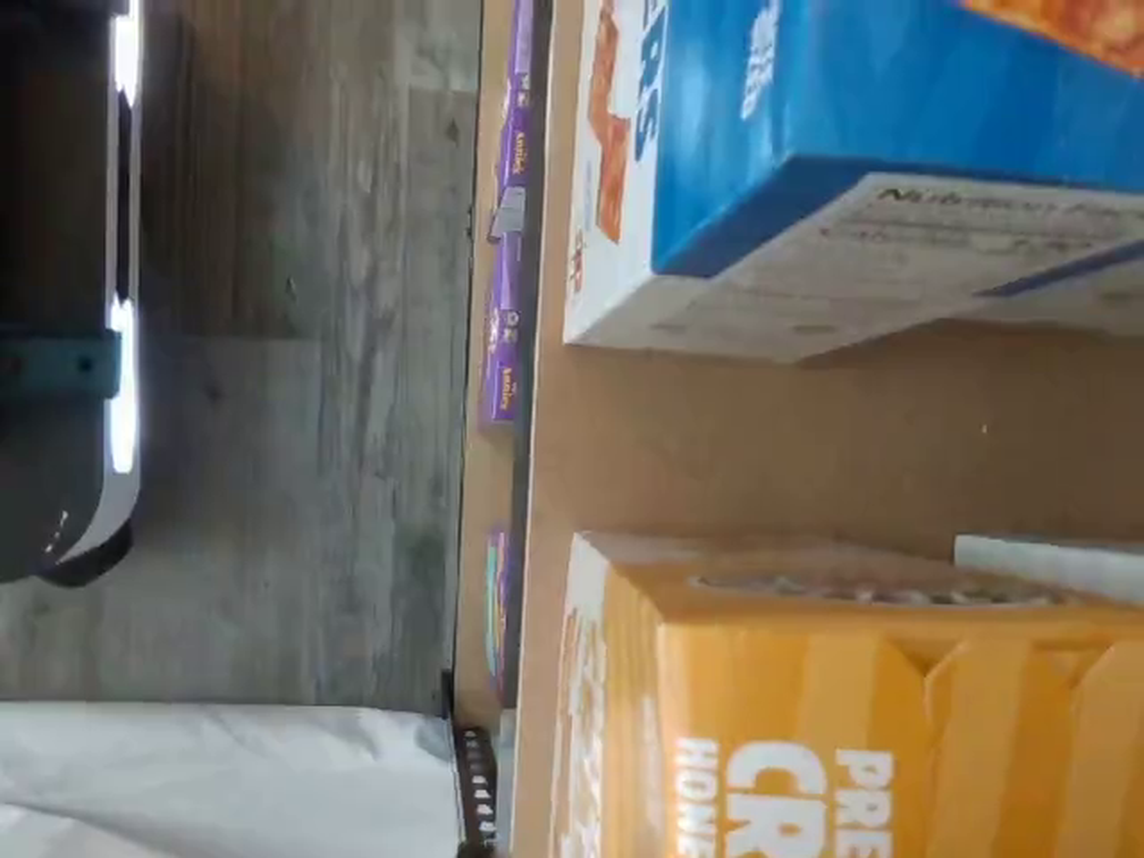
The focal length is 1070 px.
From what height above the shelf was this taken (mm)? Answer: The camera is at 328 millimeters.
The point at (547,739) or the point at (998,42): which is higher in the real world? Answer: It's the point at (998,42).
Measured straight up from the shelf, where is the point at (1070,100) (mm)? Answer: It's 218 millimeters up.
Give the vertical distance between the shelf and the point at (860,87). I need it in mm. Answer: Its height is 214 millimeters.
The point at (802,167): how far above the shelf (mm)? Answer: Its height is 207 millimeters.
